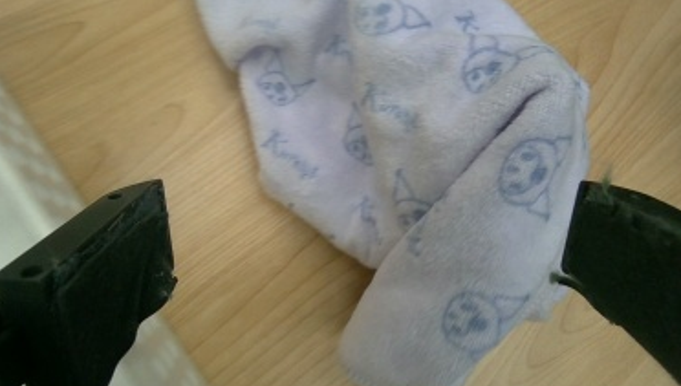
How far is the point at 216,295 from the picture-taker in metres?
0.191

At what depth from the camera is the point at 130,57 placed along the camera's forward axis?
0.197m

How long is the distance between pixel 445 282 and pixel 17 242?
0.186m

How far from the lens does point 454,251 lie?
0.148 meters

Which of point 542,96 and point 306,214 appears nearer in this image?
point 542,96

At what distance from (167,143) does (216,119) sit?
27 millimetres

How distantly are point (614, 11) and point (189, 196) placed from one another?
30.9cm

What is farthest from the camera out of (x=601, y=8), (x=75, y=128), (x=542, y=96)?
(x=601, y=8)

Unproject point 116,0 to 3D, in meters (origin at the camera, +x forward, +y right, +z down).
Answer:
(0.199, -0.116, -0.100)

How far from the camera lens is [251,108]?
19.3 cm

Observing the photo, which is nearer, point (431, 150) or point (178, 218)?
point (431, 150)

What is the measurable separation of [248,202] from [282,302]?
53 millimetres

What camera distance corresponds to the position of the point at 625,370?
0.238m

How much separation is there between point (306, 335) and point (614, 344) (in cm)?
18.3

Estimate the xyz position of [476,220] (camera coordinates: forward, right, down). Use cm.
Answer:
(14.5, 4.9, 1.0)

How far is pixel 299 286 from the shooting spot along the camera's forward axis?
0.201 metres

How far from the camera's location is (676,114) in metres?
0.281

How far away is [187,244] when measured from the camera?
19.1cm

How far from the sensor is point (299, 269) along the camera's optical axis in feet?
0.662

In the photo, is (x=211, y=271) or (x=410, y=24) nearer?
(x=410, y=24)

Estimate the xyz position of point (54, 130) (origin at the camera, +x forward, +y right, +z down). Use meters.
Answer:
(0.183, -0.137, -0.030)

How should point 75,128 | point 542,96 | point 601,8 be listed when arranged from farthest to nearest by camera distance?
point 601,8 > point 75,128 > point 542,96

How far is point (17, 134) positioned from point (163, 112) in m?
0.061
